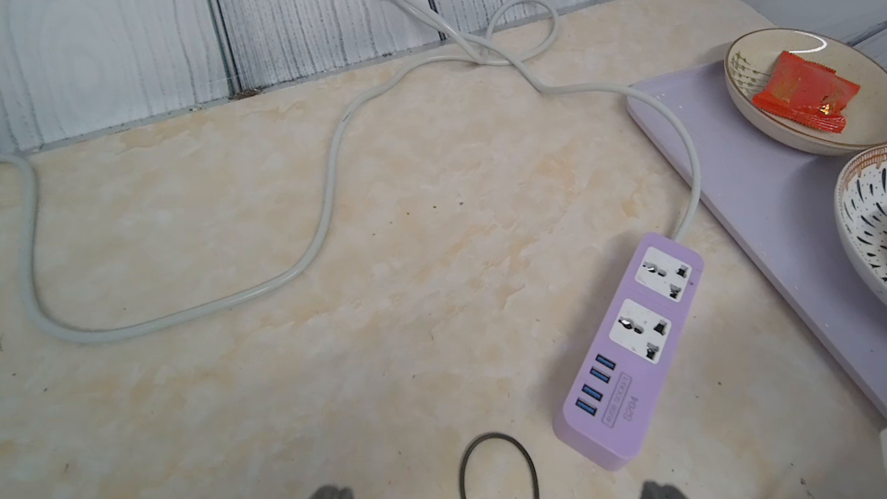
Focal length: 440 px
- What's the overall length of the power strip, in centimeters? Just the number.
= 15.3
- Say the depth of the power strip. (Unit: centimeters) Just the number.
= 27.4
